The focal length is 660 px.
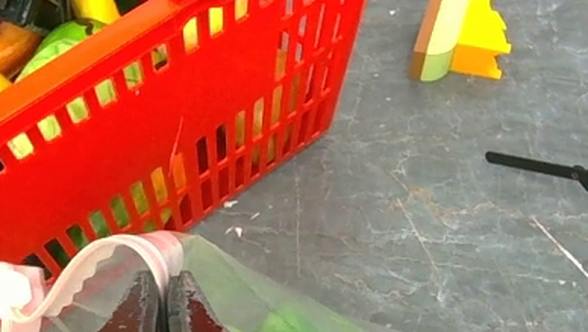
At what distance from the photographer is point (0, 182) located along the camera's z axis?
284 mm

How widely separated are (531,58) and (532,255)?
176 mm

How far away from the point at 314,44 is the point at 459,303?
0.632 ft

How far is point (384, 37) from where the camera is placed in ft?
1.91

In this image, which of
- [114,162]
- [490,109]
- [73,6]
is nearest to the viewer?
[114,162]

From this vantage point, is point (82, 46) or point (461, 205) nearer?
point (82, 46)

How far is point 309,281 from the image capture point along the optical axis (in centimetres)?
45.6

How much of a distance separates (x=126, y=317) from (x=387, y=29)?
0.51 metres

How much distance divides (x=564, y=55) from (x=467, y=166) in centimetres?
13.4

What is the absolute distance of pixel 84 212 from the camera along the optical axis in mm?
351

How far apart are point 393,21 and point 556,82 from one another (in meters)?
0.14

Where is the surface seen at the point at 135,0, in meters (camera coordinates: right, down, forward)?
(-0.127, -0.132, 0.519)

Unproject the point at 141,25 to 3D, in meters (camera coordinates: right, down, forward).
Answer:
(-0.064, -0.059, 0.269)

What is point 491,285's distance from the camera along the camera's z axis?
0.46 metres

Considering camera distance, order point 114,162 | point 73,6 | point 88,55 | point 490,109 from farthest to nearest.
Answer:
point 490,109 > point 73,6 > point 114,162 > point 88,55

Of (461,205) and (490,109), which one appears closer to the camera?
(461,205)

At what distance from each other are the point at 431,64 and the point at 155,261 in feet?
1.42

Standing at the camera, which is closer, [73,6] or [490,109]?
[73,6]

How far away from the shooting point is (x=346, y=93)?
549 mm

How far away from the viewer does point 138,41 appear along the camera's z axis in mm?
270

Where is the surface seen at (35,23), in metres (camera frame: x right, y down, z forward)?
(-0.177, -0.099, 0.433)

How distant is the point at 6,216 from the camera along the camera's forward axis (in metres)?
0.30

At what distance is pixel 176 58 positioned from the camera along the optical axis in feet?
1.03
